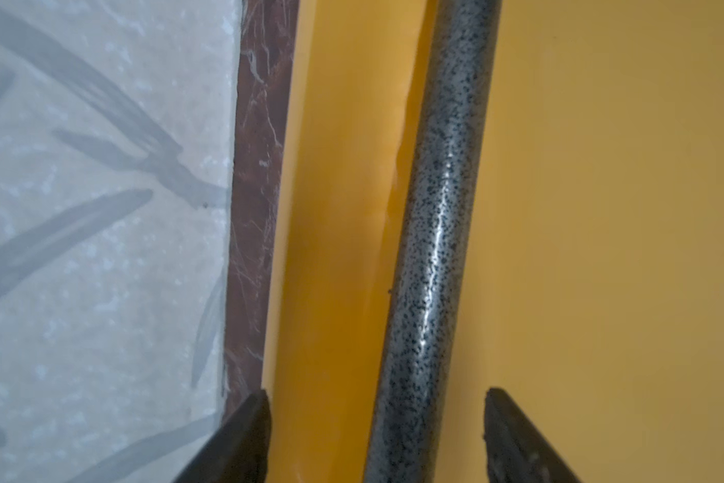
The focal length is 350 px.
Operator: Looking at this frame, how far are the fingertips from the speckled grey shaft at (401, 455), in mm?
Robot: 18 millimeters.
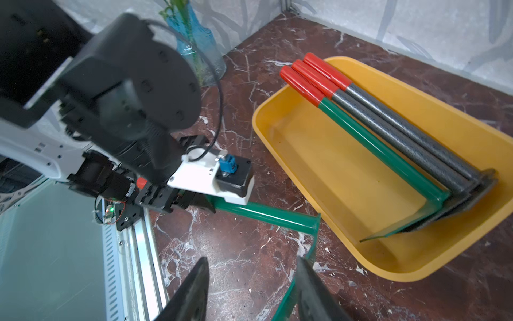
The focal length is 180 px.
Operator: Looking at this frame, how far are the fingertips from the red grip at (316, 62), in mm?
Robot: 389 millimeters.
